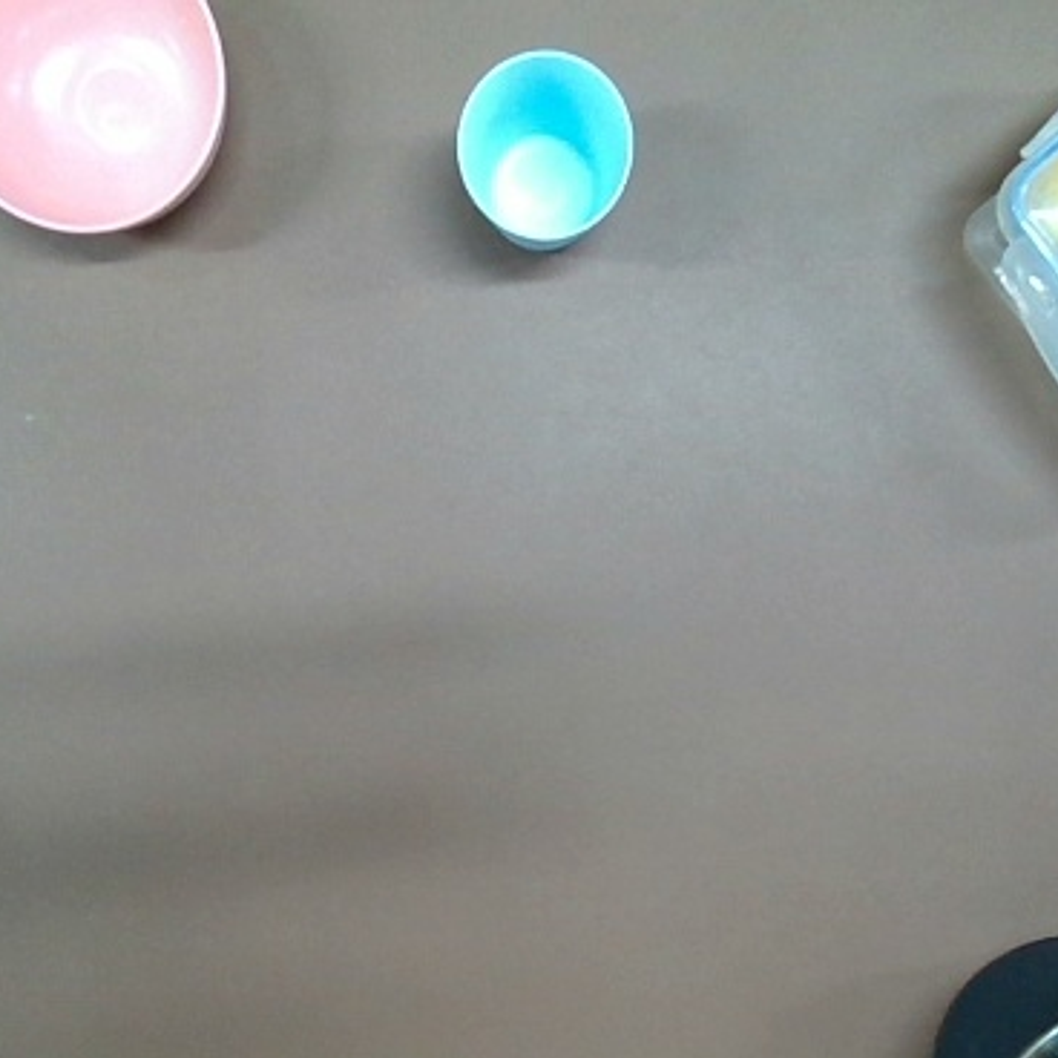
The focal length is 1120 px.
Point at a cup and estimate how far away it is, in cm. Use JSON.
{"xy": [547, 127], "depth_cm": 53.3}
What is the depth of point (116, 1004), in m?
0.641
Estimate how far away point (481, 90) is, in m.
0.491
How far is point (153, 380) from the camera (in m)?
0.567
